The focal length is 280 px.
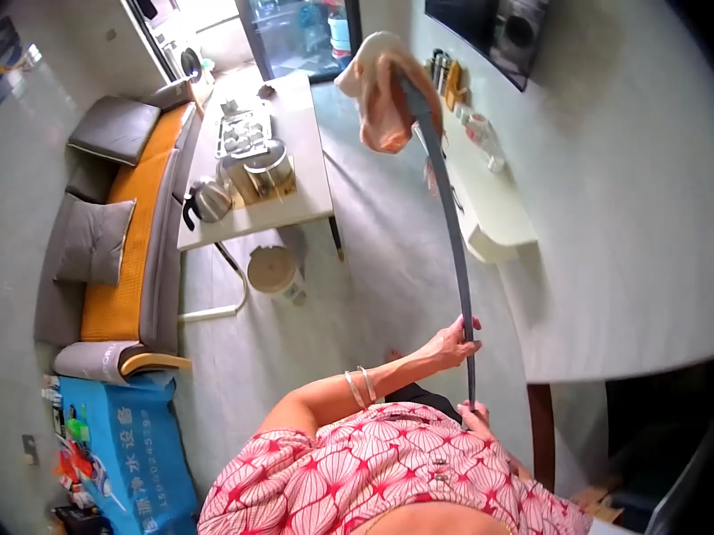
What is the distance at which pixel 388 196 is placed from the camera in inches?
59.26

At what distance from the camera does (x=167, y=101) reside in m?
1.390

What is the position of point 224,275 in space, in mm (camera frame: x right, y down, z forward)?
(-746, 45, 1430)

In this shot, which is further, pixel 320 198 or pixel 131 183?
pixel 131 183

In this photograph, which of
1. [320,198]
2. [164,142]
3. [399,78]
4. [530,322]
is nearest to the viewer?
[399,78]

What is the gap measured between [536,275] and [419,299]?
569 millimetres

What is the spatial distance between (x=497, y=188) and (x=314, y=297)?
0.999 meters

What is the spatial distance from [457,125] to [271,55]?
200.5 cm

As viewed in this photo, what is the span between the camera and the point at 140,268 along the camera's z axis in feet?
3.378

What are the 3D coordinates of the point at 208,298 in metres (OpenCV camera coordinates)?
(-0.825, 0.174, 1.374)

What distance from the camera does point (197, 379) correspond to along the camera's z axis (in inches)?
46.57

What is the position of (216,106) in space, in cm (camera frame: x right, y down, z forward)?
(-75.5, -88.9, 117.2)

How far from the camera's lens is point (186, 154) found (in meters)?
1.431

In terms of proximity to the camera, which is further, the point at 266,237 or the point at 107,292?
the point at 266,237

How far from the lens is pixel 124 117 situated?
4.512ft

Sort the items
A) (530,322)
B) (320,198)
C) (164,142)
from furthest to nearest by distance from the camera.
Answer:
1. (164,142)
2. (530,322)
3. (320,198)

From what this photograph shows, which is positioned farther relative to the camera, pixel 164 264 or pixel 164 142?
pixel 164 142

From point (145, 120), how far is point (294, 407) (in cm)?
224.9

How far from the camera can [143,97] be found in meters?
1.381

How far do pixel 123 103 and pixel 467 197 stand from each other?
2.705 meters

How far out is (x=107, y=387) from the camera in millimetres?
684

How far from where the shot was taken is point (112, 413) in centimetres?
67.2

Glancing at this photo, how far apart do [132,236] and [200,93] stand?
1907mm
